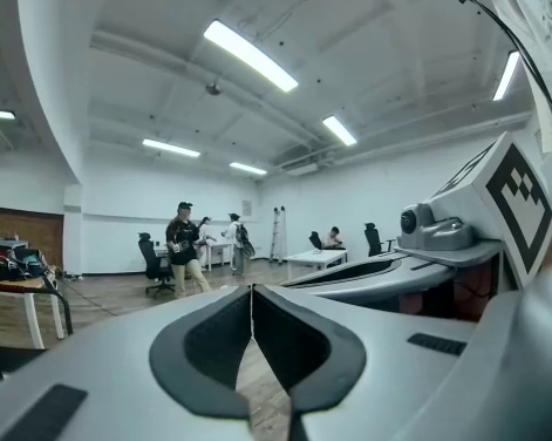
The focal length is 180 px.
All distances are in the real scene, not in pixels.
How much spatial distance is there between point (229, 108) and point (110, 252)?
4.371 m

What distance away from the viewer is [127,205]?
3467 millimetres

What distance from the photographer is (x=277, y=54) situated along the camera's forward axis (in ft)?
6.563

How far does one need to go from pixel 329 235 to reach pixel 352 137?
2.500 meters

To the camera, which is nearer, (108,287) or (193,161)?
(108,287)

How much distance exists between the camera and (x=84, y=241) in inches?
107.17

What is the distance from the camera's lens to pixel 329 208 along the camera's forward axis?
201.83 inches

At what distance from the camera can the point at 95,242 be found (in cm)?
292.1

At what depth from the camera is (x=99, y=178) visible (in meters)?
2.886

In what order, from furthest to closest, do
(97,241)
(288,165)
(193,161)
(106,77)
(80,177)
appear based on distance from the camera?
(288,165) > (193,161) > (97,241) > (80,177) > (106,77)

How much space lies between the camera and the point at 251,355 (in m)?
1.464

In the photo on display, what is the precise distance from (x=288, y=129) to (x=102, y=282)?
5.438m

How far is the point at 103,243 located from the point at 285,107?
525.2 centimetres

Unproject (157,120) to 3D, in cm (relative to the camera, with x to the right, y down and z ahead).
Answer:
(-234.0, -199.5, 270.5)

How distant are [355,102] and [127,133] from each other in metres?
5.214

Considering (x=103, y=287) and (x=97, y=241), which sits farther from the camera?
(x=97, y=241)

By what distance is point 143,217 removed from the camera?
3797 mm

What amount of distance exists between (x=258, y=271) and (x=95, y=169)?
5031 mm

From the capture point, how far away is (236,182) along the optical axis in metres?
6.124

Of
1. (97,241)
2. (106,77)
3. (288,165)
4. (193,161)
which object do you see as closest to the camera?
(106,77)

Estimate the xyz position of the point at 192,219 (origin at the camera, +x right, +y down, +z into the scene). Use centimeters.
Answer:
(-244.2, 2.4, 487.9)

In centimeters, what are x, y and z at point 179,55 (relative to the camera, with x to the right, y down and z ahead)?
(-127.4, -230.8, 161.5)

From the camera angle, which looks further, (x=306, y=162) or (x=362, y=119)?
(x=306, y=162)
